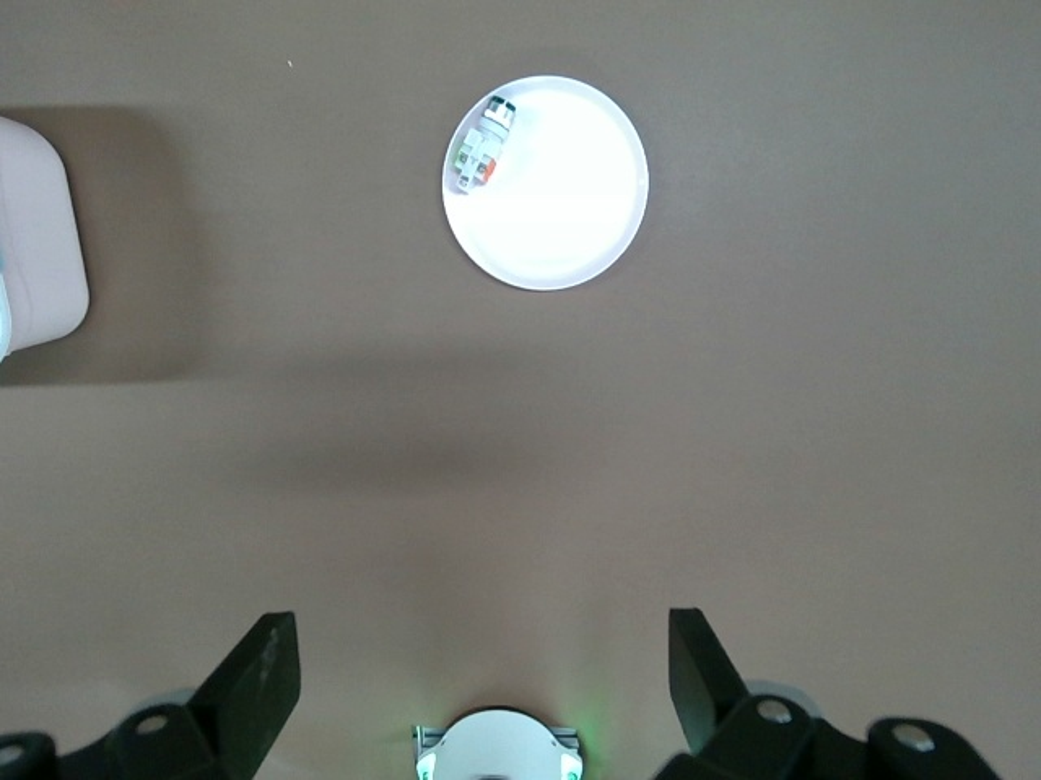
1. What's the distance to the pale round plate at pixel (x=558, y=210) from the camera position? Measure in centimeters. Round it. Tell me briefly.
The pale round plate at pixel (x=558, y=210) has a depth from the camera of 58 cm.
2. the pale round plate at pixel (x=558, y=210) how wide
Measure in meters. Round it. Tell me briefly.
Measured across, the pale round plate at pixel (x=558, y=210) comes to 0.18 m.
